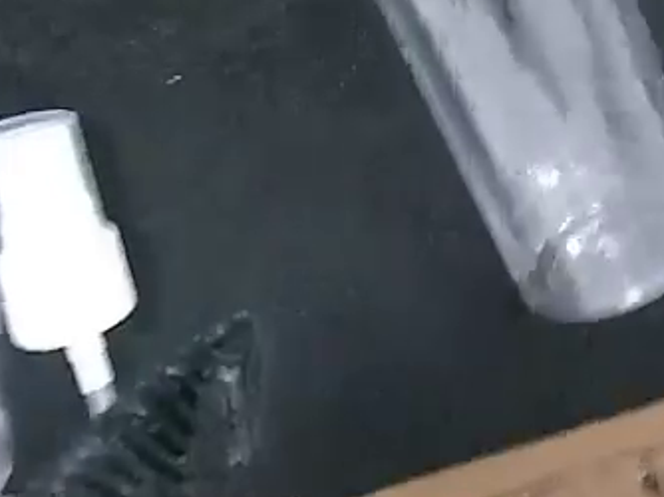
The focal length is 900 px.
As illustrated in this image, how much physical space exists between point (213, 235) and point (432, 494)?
8.8cm

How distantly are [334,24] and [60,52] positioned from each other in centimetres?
5.8

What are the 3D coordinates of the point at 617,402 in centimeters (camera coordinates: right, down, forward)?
(7.9, 4.2, 24.7)

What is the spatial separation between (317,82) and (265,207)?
0.031 metres

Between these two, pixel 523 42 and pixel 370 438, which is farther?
pixel 370 438

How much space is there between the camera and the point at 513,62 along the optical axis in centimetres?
17.9

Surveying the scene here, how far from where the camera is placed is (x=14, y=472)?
0.216 metres

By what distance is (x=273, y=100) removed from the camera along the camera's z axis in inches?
7.80

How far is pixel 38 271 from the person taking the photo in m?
0.183

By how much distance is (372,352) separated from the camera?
0.225 meters

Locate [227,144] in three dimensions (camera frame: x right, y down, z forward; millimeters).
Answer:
(-23, -23, 200)

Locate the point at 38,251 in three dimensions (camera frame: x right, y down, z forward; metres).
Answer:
(-0.058, 0.001, 0.182)

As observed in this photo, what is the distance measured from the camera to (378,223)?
213 millimetres

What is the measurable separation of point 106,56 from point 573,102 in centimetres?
9.7

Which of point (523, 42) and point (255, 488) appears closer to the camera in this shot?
point (523, 42)

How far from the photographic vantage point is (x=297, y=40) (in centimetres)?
19.5

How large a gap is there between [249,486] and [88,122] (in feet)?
0.328

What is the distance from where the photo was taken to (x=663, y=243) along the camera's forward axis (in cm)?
19.2

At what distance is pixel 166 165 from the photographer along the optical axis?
199 mm

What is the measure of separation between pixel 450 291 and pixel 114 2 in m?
0.103
